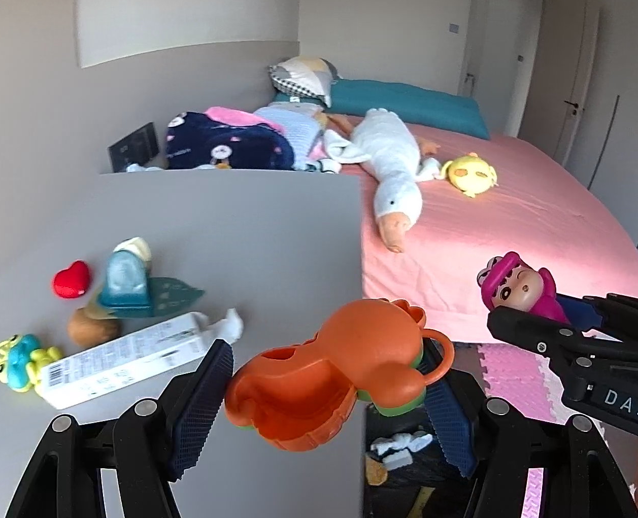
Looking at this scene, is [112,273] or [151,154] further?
[151,154]

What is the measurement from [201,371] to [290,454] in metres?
0.114

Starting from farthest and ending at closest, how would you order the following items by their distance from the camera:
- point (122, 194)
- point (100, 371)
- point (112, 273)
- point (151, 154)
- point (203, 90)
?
point (203, 90) → point (151, 154) → point (122, 194) → point (112, 273) → point (100, 371)

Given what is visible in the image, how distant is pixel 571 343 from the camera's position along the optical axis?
0.094 m

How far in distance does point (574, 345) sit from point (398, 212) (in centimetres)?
74.0

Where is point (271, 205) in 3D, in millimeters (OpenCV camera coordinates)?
(-59, -66, 383)

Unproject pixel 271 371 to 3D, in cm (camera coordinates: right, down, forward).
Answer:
(-1.5, 3.6, 9.5)

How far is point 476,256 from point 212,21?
115.1 cm

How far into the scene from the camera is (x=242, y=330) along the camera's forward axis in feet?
0.776

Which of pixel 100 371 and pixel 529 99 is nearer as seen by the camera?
pixel 100 371

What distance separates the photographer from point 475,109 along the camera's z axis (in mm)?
1777

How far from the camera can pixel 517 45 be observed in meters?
2.753

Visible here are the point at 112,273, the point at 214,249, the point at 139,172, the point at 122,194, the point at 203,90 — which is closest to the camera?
the point at 112,273

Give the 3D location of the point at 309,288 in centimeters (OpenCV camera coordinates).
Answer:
(-0.8, 2.6, 27.6)

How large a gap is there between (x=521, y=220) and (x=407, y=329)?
1104 mm

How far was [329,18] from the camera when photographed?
85.69 inches

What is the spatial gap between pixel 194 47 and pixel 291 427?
1004 millimetres

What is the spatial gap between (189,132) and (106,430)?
69.3 cm

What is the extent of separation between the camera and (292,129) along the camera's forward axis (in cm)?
99.1

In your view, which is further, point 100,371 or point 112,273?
point 112,273

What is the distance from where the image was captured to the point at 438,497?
0.625 m

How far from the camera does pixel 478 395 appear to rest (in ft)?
0.252

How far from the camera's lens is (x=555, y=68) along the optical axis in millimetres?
1903
